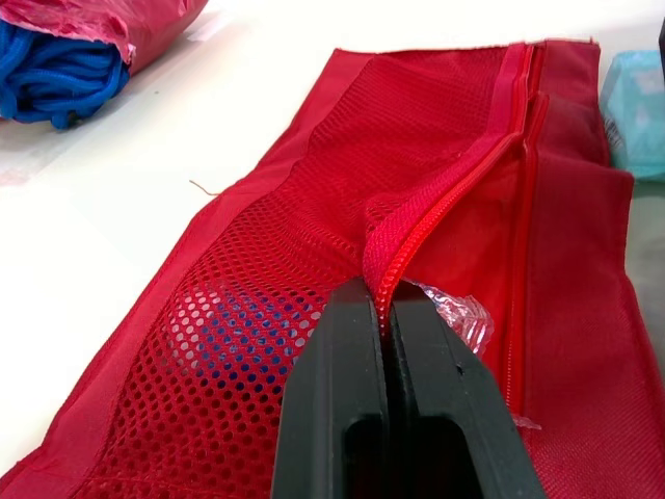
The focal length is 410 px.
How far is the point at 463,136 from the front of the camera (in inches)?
6.09

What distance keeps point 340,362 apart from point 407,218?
0.137 feet

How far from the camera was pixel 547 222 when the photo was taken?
0.13 m

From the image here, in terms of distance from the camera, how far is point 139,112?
29.5 cm

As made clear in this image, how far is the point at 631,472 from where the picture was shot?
82 millimetres

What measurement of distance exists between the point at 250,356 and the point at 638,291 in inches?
4.56

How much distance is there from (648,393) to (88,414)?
13.4 cm

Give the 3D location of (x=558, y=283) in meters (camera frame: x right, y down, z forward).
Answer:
(0.066, 0.009, 0.118)

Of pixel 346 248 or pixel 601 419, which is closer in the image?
pixel 601 419

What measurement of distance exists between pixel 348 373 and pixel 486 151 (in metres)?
0.10

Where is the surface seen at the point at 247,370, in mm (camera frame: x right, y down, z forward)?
(-20, 28, 95)

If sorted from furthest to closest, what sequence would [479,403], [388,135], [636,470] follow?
[388,135]
[636,470]
[479,403]

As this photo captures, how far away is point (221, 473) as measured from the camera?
0.08 metres

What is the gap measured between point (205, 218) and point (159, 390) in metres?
0.09

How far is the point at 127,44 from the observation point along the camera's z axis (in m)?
0.29

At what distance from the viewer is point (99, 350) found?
0.440ft

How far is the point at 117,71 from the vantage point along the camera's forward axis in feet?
0.95

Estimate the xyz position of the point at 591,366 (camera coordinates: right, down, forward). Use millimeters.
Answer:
(63, 28, 99)

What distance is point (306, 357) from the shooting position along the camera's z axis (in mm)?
65

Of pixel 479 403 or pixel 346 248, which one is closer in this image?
pixel 479 403

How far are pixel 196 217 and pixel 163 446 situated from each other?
11.3cm

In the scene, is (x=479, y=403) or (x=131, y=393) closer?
(x=479, y=403)

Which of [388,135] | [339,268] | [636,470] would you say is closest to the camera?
[636,470]
